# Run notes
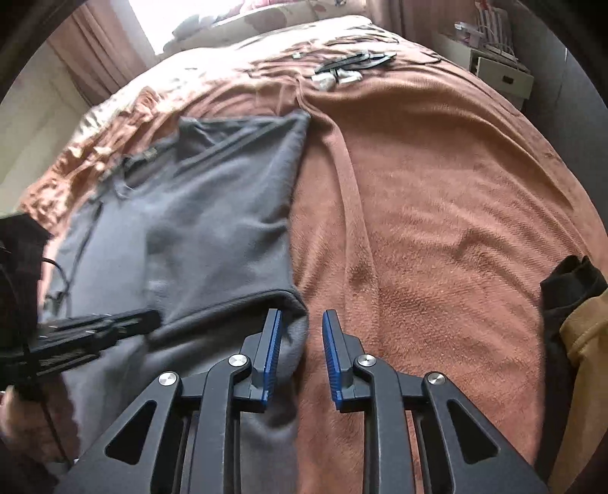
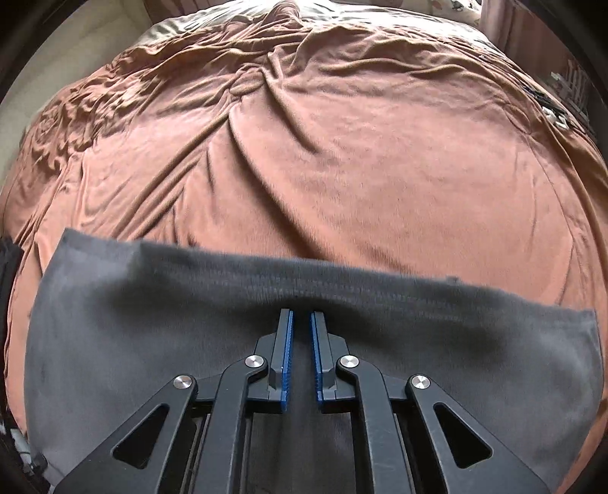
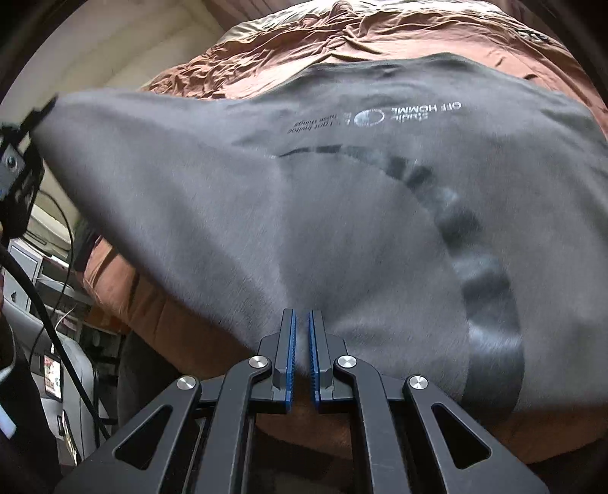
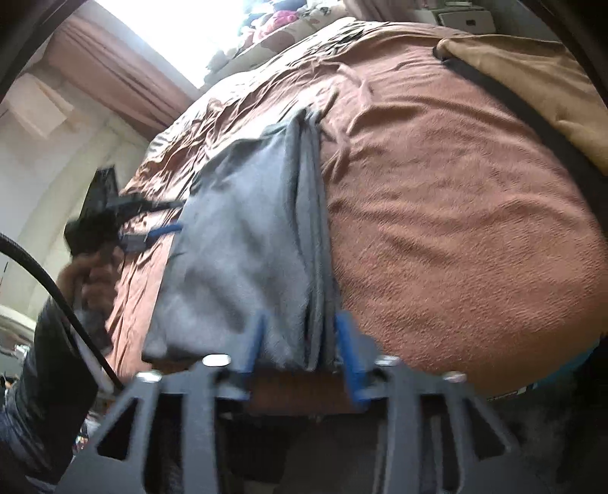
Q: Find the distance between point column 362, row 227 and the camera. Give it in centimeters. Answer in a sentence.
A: In this image, the depth of point column 362, row 227 is roughly 20.1 cm.
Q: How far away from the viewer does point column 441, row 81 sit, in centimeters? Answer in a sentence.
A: Point column 441, row 81 lies at roughly 23.2 cm from the camera.
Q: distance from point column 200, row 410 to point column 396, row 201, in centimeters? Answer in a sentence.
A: The real-world distance between point column 200, row 410 and point column 396, row 201 is approximately 19.8 cm.
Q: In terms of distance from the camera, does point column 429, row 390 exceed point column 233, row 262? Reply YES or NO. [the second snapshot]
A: NO
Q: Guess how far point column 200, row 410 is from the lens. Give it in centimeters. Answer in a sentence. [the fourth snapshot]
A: Along the camera's viewing axis, point column 200, row 410 is 5.4 cm out.
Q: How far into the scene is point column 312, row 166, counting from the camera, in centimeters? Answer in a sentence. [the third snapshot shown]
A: Looking through the camera, point column 312, row 166 is about 17.0 cm away.
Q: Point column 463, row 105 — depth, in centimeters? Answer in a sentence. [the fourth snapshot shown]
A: The z-distance from the camera to point column 463, row 105 is 19.1 cm.
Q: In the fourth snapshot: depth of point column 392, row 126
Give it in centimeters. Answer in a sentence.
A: In camera coordinates, point column 392, row 126 has a depth of 23.4 cm.
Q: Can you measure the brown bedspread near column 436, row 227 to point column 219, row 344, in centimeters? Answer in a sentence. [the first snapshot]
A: The direct distance between the brown bedspread near column 436, row 227 and point column 219, row 344 works out to 18.8 cm.
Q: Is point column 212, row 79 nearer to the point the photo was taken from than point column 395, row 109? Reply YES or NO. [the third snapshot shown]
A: NO
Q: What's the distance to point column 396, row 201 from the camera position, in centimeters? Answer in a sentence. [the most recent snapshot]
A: The photo places point column 396, row 201 at a depth of 19.3 cm.
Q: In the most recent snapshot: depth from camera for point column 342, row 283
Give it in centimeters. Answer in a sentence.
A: Judging by eye, point column 342, row 283 is 18.4 cm from the camera.
